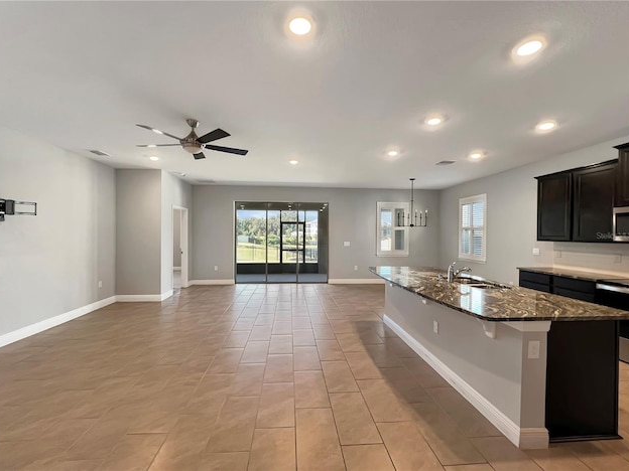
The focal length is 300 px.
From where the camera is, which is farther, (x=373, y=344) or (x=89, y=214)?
(x=89, y=214)

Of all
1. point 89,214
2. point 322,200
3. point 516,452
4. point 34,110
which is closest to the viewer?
point 516,452

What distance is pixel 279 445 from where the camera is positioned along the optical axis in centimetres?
198

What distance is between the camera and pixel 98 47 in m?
2.01

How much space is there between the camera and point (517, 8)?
1.68 meters

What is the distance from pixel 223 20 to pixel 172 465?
106 inches

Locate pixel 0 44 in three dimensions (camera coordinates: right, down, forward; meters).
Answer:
(-2.13, -1.29, 1.99)

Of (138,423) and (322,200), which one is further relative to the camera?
(322,200)

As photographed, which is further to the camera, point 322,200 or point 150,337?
point 322,200

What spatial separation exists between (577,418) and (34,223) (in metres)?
6.12

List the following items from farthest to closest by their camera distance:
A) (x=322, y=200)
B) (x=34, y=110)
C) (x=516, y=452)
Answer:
(x=322, y=200), (x=34, y=110), (x=516, y=452)

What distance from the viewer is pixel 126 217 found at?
5.96 metres

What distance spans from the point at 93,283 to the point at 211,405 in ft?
14.1

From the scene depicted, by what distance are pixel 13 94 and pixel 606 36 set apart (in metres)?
4.68

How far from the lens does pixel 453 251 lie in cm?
800

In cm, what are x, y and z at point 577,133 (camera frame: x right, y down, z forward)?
(325, -127, 371)

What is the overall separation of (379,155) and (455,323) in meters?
2.96

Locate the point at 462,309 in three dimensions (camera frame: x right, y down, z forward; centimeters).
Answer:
(104, 52, 210)

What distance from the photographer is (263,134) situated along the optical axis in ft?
12.4

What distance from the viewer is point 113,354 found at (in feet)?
11.3

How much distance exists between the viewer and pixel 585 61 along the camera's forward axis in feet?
7.11

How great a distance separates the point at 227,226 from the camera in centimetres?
809

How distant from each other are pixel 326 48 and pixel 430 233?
763 cm
